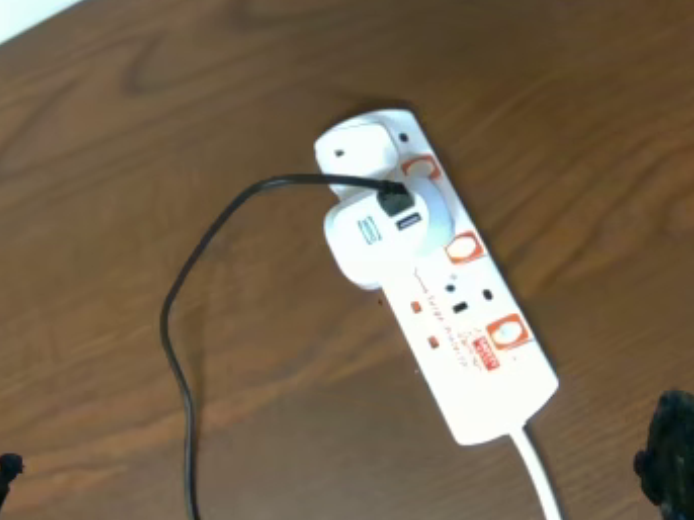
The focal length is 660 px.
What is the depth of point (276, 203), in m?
0.448
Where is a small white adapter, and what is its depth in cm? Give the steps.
Pixel: (407, 245)
Endpoints: (427, 380), (530, 324)
Size in the image = sqrt((530 - 427)^2 + (380 - 324)^2) = 117 px
True size: about 6.7 cm
Depth = focal length * true size / size in the image = 660 * 6.7 / 117 = 37.8 cm
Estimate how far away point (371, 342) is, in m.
0.411
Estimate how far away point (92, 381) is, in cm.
44.8
